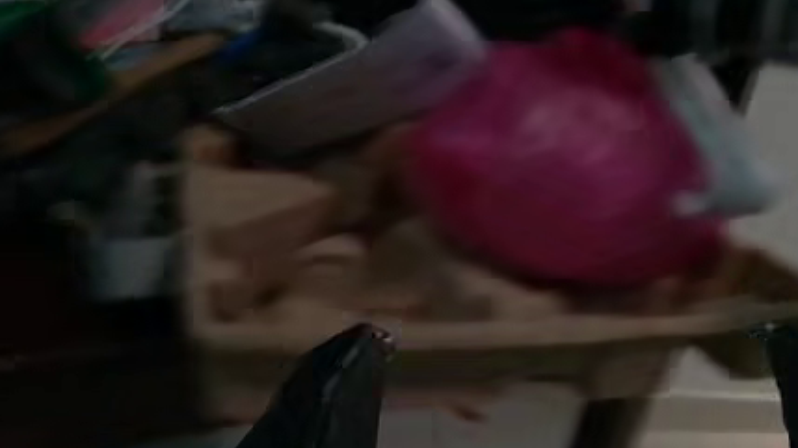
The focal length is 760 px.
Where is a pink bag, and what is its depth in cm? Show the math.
Pixel: (555, 166)
Endpoints: (409, 190), (688, 142)
Size in pixels = √((688 − 409)² + (190 − 142)²) = 283 px
Physical size ≈ 15.3 cm
Distance from the camera = focal length × physical size ÷ size in pixels = 760 × 15.3 ÷ 283 = 41.1 cm
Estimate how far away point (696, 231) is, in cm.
42.7
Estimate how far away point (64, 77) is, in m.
0.428
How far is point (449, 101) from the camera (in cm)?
40.4
